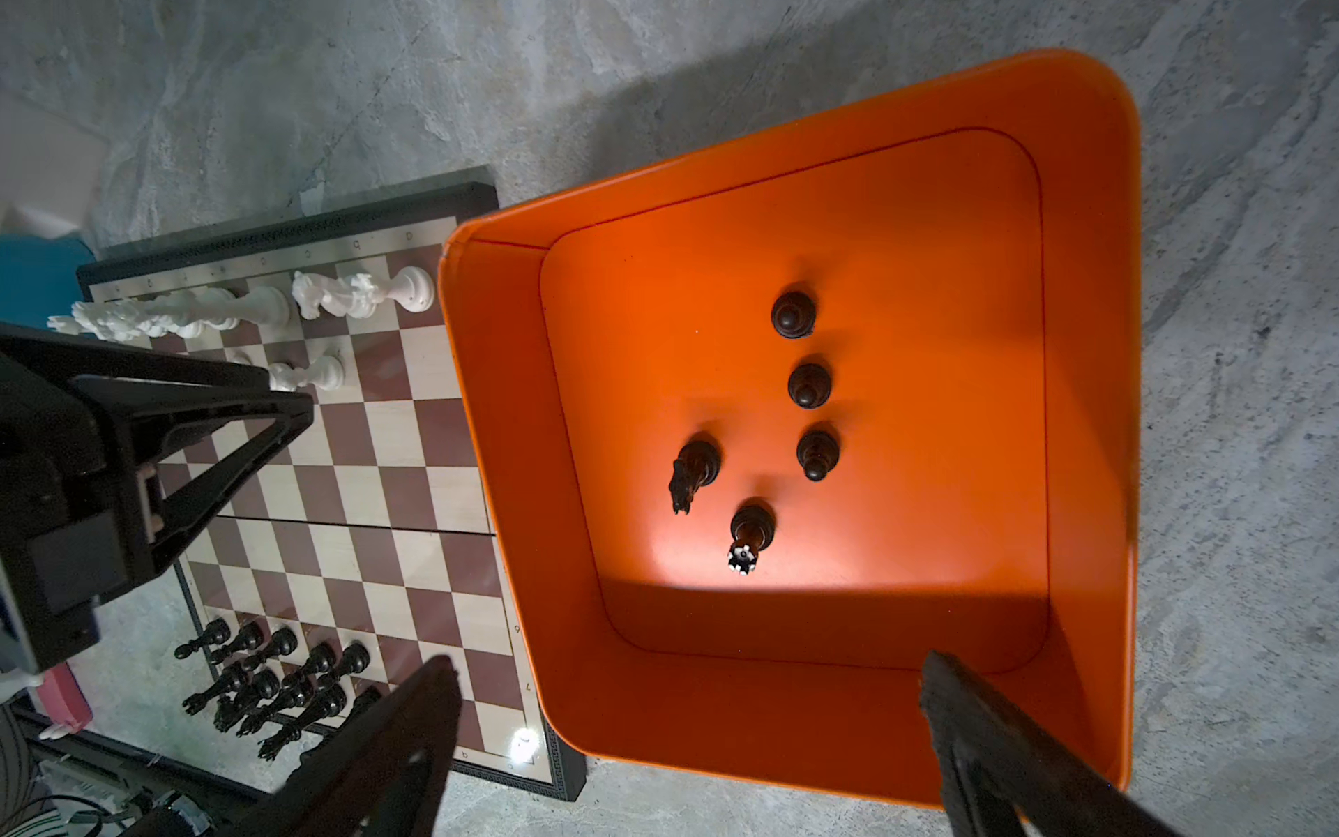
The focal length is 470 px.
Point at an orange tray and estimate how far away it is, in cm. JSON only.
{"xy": [508, 434], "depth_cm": 17.5}
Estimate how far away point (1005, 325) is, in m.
0.154
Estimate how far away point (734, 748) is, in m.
0.167
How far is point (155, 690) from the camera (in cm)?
39.6
